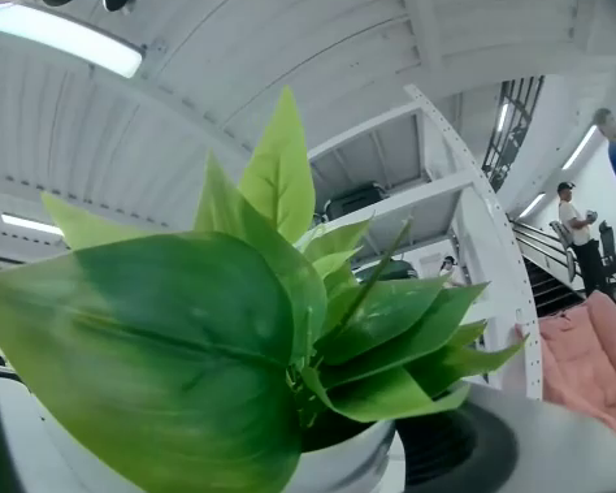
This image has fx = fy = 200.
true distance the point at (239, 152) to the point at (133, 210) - 2.00 m
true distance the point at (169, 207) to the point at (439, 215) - 3.23 m
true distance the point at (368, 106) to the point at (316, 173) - 1.24 m
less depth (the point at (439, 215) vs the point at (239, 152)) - the point at (439, 215)
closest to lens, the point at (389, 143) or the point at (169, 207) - the point at (389, 143)
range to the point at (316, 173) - 1.14 m
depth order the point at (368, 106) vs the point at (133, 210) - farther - the point at (133, 210)
